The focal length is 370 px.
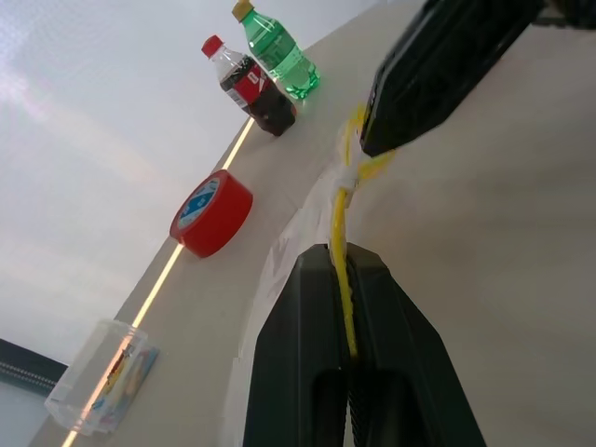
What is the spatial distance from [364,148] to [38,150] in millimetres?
780

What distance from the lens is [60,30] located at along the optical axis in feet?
2.291

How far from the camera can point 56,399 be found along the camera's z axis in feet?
1.317

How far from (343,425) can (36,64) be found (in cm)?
86.6

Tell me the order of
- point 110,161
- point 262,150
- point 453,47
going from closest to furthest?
point 453,47 → point 262,150 → point 110,161

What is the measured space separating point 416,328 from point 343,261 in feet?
0.073

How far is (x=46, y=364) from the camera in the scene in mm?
705

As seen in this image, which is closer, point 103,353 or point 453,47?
point 453,47

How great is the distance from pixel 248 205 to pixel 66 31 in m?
0.566

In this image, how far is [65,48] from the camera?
706mm

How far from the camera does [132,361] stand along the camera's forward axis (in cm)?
39.4

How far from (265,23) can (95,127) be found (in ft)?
1.446

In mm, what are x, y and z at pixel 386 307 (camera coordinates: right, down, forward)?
(16, 15, 67)

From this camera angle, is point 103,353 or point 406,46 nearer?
point 406,46

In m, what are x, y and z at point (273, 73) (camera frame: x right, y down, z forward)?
(-0.040, -0.242, 0.578)

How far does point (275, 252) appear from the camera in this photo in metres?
0.340

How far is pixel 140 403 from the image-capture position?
37.0 centimetres

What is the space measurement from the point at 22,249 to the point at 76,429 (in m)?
0.464

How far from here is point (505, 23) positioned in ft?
0.311

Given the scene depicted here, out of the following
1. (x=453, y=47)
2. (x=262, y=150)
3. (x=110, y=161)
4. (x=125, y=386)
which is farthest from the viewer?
(x=110, y=161)

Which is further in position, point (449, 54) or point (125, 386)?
point (125, 386)

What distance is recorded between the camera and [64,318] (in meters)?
0.728

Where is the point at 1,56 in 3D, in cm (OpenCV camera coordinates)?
(-53.2, -30.5, 64.9)
